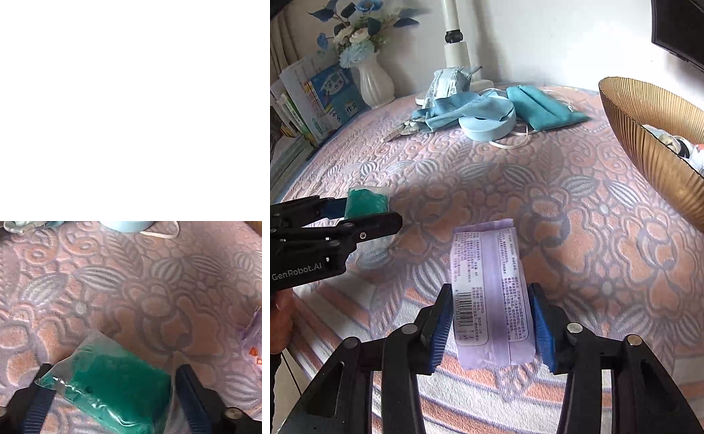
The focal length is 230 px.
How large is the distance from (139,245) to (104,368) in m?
0.131

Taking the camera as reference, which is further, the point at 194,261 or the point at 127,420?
the point at 194,261

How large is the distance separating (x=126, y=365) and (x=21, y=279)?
4.08 inches

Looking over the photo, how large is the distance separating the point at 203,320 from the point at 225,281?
5.6 cm

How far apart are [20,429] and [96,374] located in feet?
0.126

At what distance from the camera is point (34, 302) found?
140mm

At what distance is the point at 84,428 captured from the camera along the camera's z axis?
109 millimetres

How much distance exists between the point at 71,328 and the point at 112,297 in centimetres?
3.7

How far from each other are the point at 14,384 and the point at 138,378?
0.070m

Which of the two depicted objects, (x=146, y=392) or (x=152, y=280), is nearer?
(x=146, y=392)

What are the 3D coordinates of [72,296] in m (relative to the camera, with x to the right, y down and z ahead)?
(-0.039, -0.021, 0.149)

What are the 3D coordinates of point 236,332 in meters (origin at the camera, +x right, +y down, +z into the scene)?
(0.082, 0.005, 0.161)

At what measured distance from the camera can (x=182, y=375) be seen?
10.6 cm

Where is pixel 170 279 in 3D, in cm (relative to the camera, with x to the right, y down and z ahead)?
(3.1, -3.8, 17.5)

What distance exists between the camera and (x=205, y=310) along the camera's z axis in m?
0.166

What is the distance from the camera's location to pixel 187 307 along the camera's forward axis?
16.4cm

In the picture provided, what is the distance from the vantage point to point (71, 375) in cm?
9.0

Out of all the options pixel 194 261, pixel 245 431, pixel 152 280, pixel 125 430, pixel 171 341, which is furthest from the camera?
pixel 194 261

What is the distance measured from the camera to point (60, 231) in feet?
0.594

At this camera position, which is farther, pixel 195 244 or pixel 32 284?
pixel 195 244

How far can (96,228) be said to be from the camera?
0.627 ft

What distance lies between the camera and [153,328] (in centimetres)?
14.8

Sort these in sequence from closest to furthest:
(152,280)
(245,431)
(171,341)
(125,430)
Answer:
(245,431) < (125,430) < (171,341) < (152,280)
